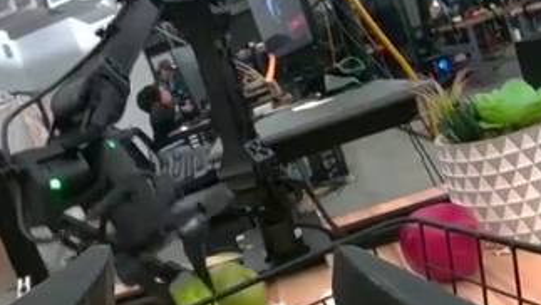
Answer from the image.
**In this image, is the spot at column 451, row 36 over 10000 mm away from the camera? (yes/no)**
no

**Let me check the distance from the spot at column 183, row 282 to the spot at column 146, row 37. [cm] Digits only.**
29.0

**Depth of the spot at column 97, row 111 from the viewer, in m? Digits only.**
0.532

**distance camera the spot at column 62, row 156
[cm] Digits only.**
51.2

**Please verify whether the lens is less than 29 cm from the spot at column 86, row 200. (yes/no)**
no

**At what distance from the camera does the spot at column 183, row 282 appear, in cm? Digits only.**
53.2

